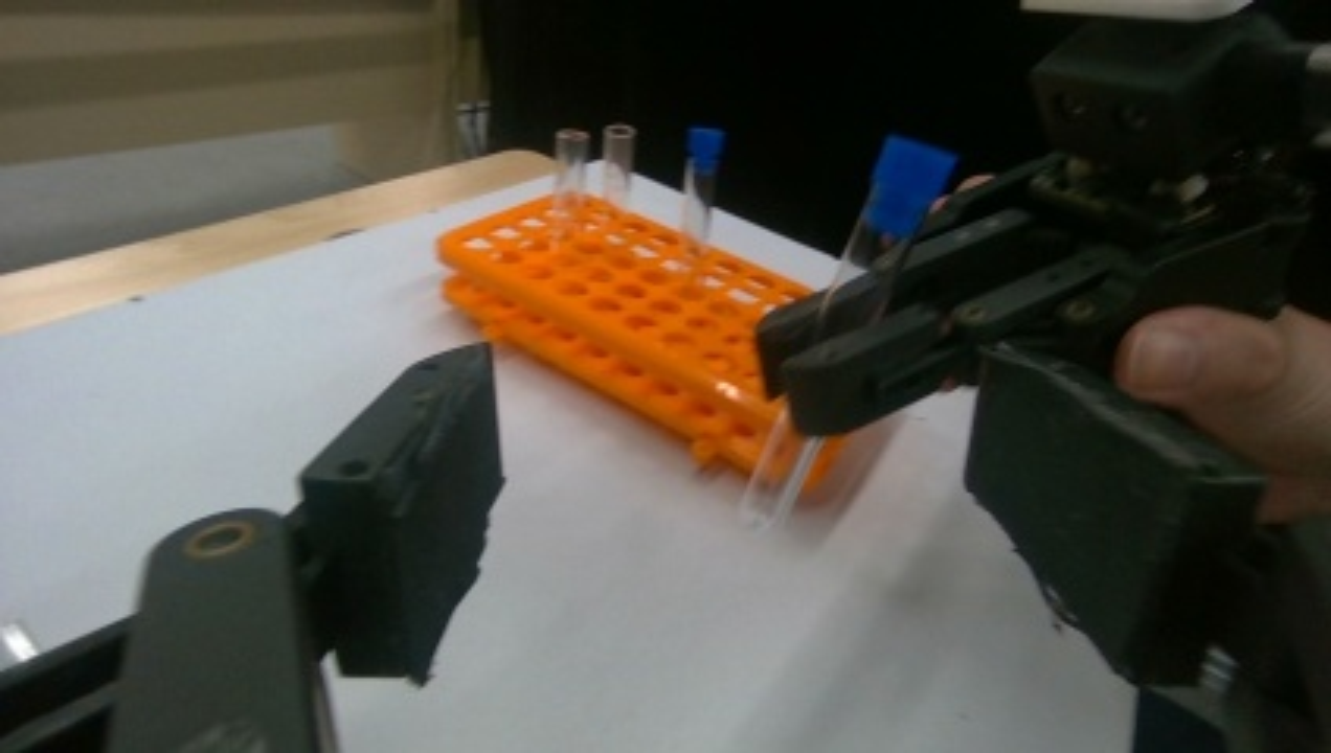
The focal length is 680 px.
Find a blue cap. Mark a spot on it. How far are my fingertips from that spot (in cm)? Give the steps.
Where the fingertips would meet: at (723, 421), depth ≈ 11.4 cm
Blue cap: at (911, 170), depth ≈ 15.1 cm
Ahead = object depth - fingertip depth = 15.1 - 11.4 = 3.7 cm
Right of the fingertips ≈ 4.5 cm
Down from the fingertips ≈ -5.3 cm
Total distance = √(ahead² + right² + down²) = √(3.7² + 4.5² + (-5.3)²) = 7.9 cm
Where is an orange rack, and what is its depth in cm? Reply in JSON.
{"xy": [635, 315], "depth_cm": 34.1}
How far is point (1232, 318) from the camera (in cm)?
15.6
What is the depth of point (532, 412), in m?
0.344
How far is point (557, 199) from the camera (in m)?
0.358
